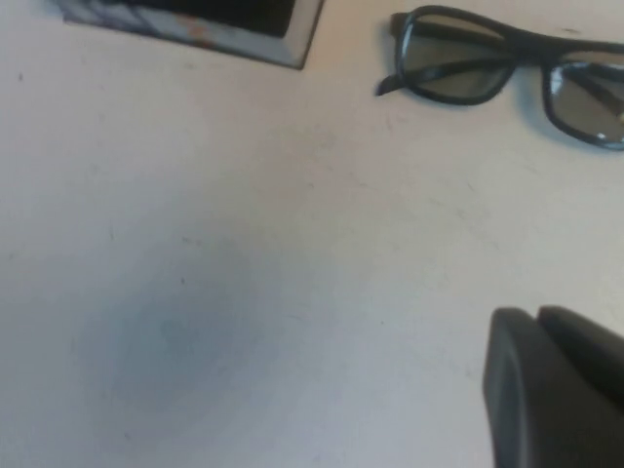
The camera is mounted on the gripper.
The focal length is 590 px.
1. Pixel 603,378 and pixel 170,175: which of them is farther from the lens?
pixel 170,175
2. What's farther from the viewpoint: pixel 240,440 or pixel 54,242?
pixel 54,242
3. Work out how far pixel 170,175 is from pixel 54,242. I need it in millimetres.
86
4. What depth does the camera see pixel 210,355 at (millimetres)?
335
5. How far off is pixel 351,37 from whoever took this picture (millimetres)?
351
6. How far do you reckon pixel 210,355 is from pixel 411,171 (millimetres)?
154
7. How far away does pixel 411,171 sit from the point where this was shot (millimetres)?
330
